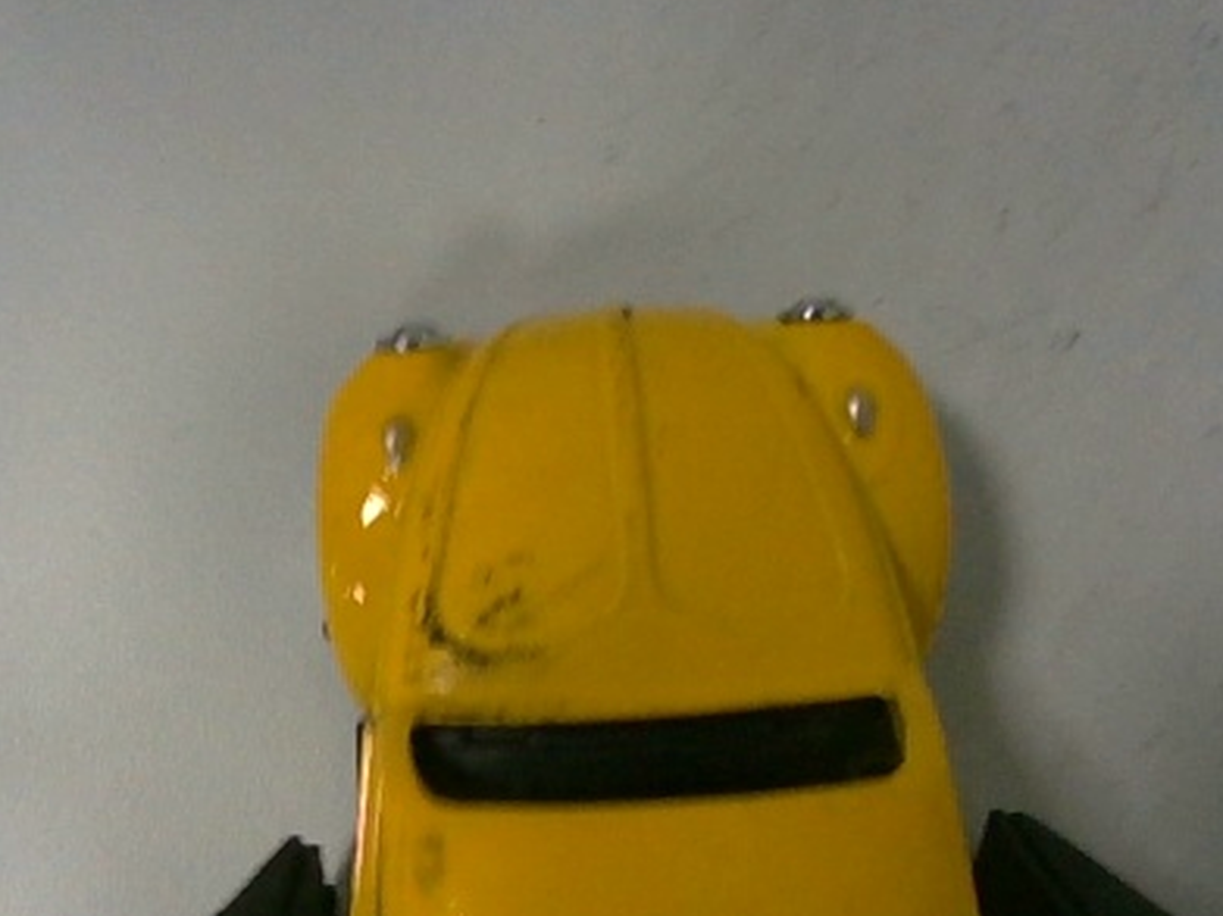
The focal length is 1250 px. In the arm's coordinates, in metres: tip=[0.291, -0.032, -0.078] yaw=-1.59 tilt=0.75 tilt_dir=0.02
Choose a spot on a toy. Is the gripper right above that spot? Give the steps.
Toy: pixel (655, 848)
Where the gripper would land: (596, 856)
Error right in the image ≈ 0.002 m
Error up in the image ≈ 0.000 m
Image right, in the arm's axes = (cos(yaw), sin(yaw)) = (cos(-1.59), sin(-1.59)) = (-0.019, -1.000)
Image up, in the arm's axes = (-sin(yaw), cos(yaw)) = (1.000, -0.019)
Move = error right × image right + error up × image up = 0.002 × (-0.019, -1.000) + 0.000 × (1.000, -0.019) = (0.000, -0.002) m
Target = tip + move = (0.291, -0.032) + (0.000, -0.002) = (0.291, -0.034) m
Length of the move = √(0.000² + (-0.002)²) = 0.002 m
Lined up (within 0.02 m)? 0.002 < 0.02, so yes
